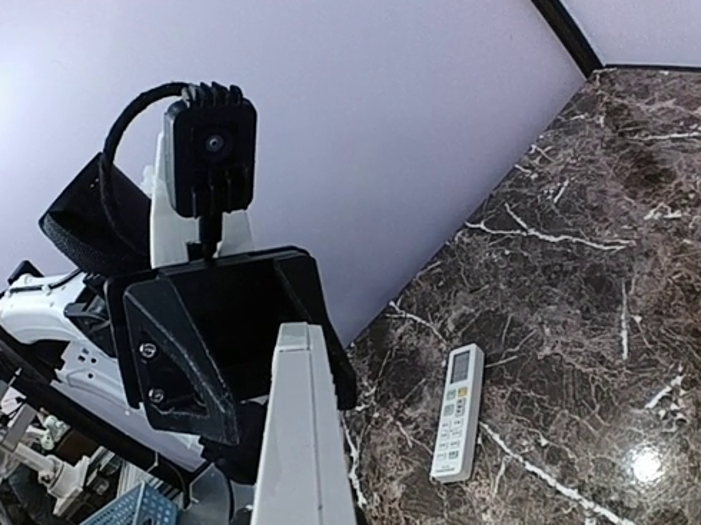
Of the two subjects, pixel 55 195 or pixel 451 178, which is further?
pixel 451 178

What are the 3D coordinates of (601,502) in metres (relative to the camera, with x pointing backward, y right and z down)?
(-0.311, 0.196, 0.178)

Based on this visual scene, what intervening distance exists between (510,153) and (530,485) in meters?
0.53

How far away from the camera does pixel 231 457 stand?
485mm

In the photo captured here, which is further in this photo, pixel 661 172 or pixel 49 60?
pixel 49 60

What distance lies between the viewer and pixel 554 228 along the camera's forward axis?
0.56 meters

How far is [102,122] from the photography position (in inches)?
22.65

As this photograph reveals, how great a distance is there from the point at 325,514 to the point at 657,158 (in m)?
0.58

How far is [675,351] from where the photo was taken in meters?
0.34

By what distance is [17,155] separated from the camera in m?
0.55

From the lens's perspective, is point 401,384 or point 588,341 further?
point 401,384

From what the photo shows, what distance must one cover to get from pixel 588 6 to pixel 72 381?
87.4 cm

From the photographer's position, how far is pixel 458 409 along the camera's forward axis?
0.46m

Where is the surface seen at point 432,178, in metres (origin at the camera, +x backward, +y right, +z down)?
(-0.724, 0.124, -0.126)

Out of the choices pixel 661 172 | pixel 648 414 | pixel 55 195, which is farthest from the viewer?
pixel 55 195

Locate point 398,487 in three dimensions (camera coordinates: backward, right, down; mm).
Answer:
(-470, 54, 231)

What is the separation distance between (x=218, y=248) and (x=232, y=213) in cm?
1.9

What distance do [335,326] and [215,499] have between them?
0.34m

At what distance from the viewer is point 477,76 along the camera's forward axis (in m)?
0.70

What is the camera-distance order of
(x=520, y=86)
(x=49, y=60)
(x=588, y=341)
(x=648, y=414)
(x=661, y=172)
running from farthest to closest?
(x=520, y=86)
(x=49, y=60)
(x=661, y=172)
(x=588, y=341)
(x=648, y=414)

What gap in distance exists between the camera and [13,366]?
2.060 feet

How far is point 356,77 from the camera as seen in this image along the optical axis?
2.136 ft

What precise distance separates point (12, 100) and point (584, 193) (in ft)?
2.47
